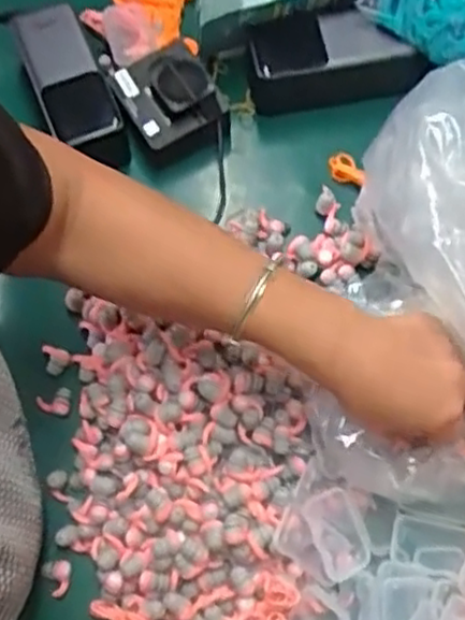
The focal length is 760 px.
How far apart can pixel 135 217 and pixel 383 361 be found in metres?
0.167

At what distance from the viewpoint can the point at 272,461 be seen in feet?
1.696

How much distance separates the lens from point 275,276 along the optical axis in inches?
17.73

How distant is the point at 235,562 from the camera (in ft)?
1.616

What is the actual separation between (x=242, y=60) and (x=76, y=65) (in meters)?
0.138

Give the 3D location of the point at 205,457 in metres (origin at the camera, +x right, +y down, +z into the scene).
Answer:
(-0.018, 0.099, 0.505)

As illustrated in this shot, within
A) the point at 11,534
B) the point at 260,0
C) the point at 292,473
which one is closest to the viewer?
the point at 11,534

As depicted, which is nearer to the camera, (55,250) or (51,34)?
(55,250)

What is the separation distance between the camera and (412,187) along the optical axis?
489mm

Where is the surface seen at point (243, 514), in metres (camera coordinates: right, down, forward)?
(0.007, 0.135, 0.495)

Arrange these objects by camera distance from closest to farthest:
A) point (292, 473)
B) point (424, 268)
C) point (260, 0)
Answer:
point (424, 268) < point (292, 473) < point (260, 0)

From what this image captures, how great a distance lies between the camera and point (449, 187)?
1.598 feet

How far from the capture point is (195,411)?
51.9 cm

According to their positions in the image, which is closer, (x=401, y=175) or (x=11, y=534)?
(x=11, y=534)

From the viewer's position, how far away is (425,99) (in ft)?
1.673

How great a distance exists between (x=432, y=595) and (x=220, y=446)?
16.9 centimetres

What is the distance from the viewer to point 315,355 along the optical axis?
449 millimetres

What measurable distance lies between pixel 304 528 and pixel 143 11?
0.448m

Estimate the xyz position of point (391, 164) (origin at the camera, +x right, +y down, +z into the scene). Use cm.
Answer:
(10.4, -9.4, 50.8)

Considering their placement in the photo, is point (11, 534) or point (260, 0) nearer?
point (11, 534)

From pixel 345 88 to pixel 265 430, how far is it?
294 millimetres

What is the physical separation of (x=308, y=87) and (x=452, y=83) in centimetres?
16.4

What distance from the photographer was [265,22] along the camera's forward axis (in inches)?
25.06
